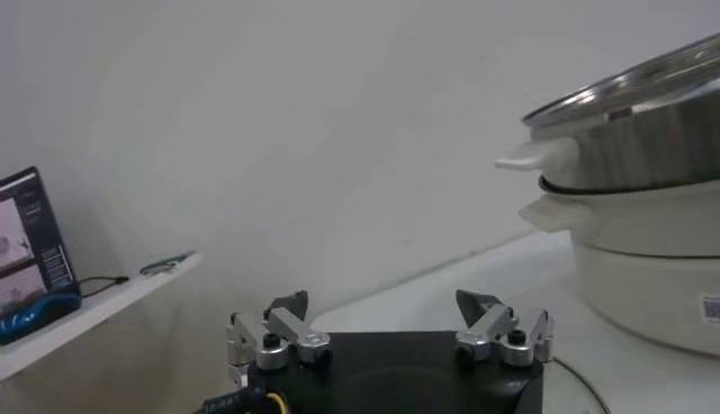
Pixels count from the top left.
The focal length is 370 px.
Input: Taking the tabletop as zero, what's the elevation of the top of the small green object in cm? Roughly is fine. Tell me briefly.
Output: Its top is 21 centimetres up.
